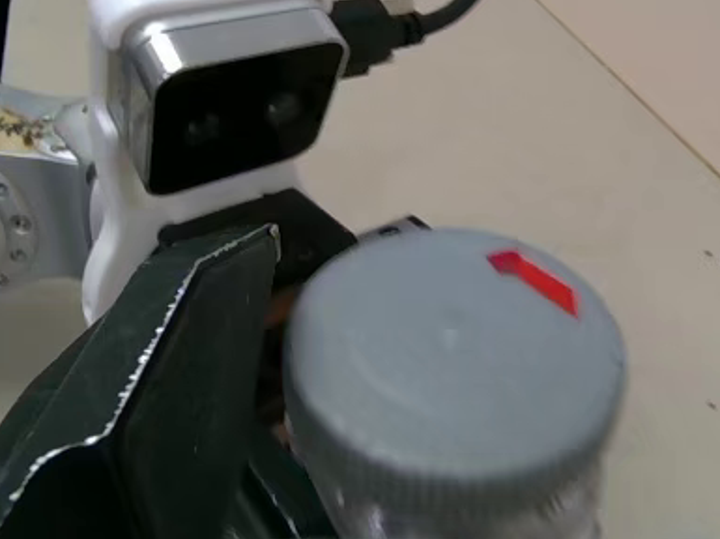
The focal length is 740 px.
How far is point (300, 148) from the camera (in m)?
0.166
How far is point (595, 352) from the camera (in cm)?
10.0
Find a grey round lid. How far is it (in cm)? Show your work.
Position in the image: (455, 358)
Opposite edges: (285, 371), (623, 371)
Size in the image = 623 - 285 = 338 px
True size: about 4.5 cm
Depth = focal length * true size / size in the image = 740 * 4.5 / 338 = 9.9 cm
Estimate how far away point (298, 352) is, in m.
0.099
